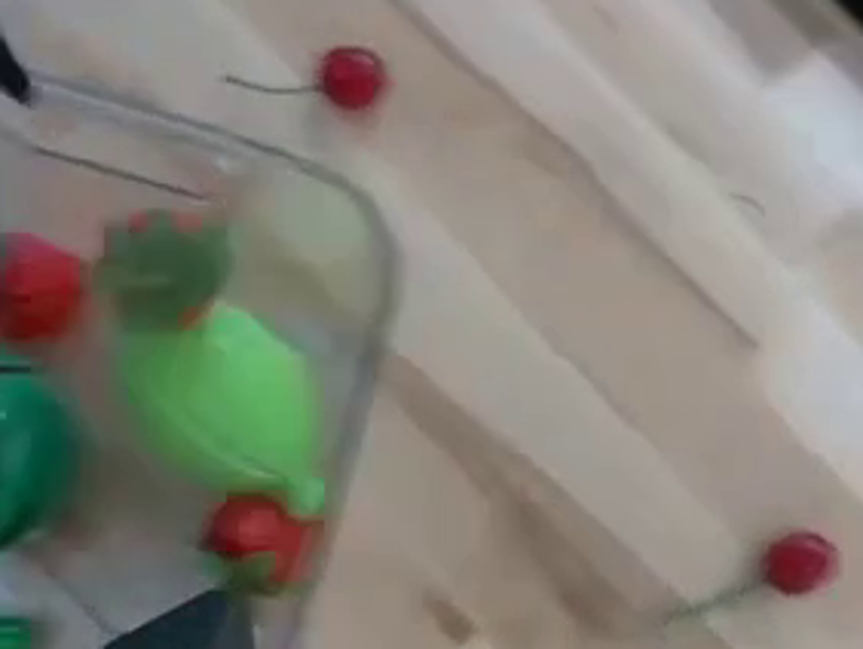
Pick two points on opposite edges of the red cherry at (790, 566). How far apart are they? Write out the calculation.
Real span ≈ 2.7 cm
Endpoints: (763, 580), (835, 545)
Apparent span = √((835 - 763)² + (580 - 545)²) = 80 px
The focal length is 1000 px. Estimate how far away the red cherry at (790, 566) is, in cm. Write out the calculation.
Distance = focal length × real span / apparent span = 1000 × 2.7 / 80 = 33.8 cm
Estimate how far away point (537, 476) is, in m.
0.347
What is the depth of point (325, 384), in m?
0.342
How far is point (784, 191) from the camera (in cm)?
37.9
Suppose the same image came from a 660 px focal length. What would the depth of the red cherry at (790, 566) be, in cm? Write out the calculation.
Distance = focal length × real span / apparent span = 660 × 2.7 / 80 = 22.3 cm
